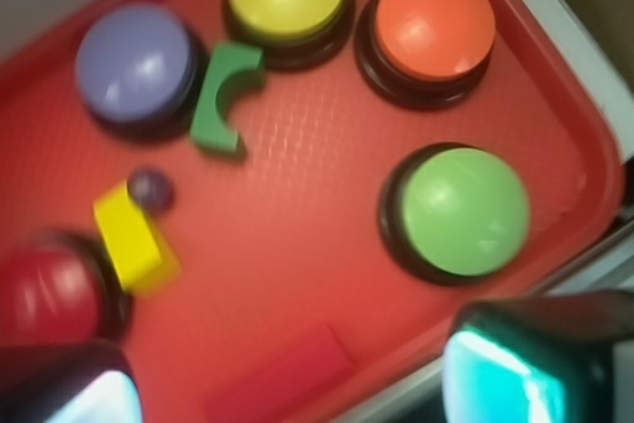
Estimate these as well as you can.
Query: Which of the purple button @ [136, 55] or the yellow block @ [145, 261] has the larger y coordinate if y increases downward in the image?
Result: the yellow block
Query: A person stands in front of the camera, facing it. Which of their hands, right or left, is nearer to the purple button @ [136, 55]?
Result: right
Query: Sorting the yellow block @ [145, 261] and the purple button @ [136, 55] by pixel row counted from the top, largest first, which ends up first in the list: the yellow block @ [145, 261] or the purple button @ [136, 55]?
Result: the yellow block
